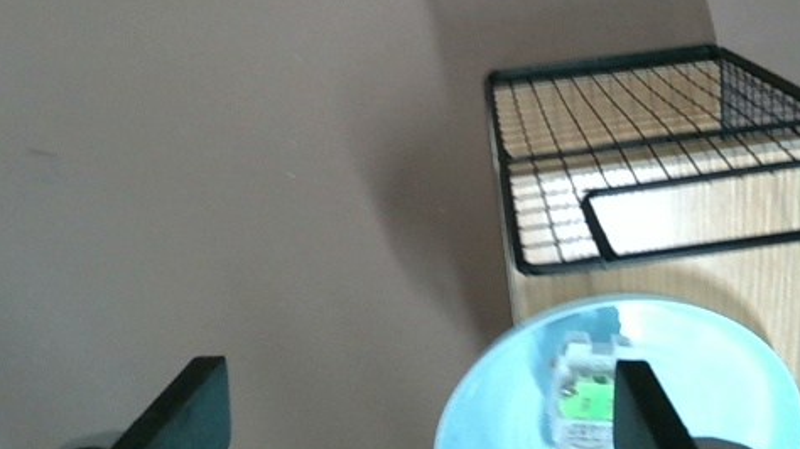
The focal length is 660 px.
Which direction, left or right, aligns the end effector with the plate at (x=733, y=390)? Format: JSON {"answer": "right"}
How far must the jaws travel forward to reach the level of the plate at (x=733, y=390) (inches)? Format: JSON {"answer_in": 6.4}
